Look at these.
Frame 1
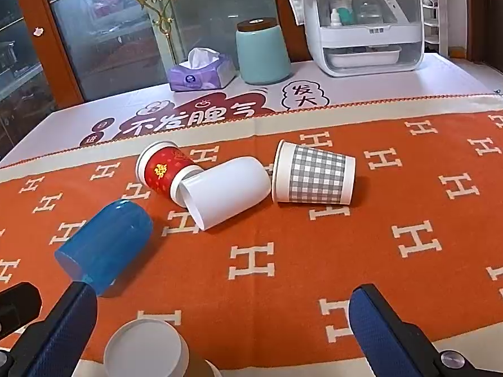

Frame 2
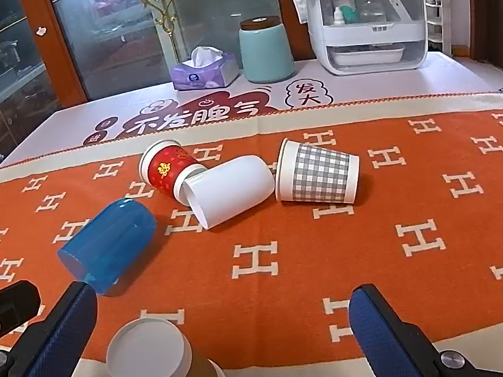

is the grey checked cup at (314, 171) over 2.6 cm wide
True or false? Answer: true
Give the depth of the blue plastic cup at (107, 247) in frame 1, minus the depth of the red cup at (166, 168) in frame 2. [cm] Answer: -8.1 cm
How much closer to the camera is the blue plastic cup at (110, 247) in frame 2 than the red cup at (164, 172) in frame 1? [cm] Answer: 8.0 cm
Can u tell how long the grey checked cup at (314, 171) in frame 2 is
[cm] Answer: 8.9 cm
